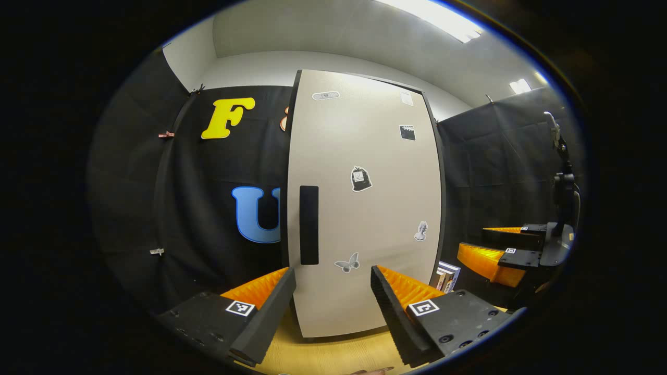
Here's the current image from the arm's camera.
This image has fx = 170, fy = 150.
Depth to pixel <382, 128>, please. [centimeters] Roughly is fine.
34 cm
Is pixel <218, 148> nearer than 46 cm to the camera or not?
No
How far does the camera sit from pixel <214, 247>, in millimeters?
653 mm
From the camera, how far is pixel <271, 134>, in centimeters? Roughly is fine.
78 cm
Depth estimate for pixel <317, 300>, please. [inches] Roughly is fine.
11 in
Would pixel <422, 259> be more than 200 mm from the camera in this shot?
Yes
